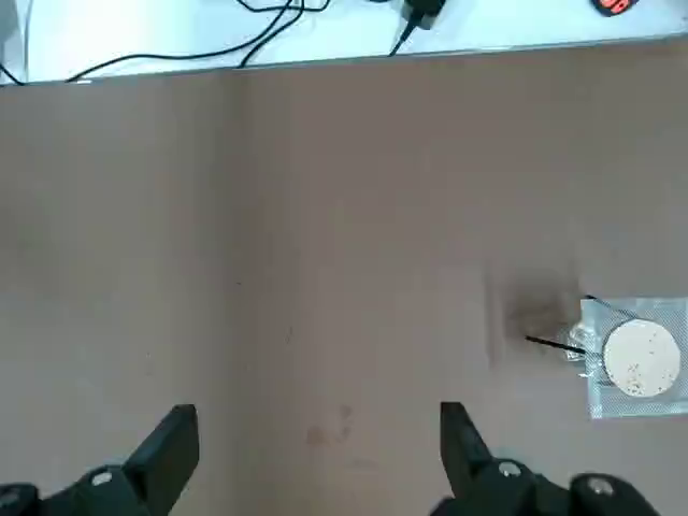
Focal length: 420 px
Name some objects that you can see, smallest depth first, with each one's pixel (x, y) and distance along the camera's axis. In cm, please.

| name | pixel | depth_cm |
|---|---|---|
| white round disc | [642, 358] | 44.5 |
| clear plastic bag | [599, 317] | 44.7 |
| black cable | [416, 16] | 58.1 |

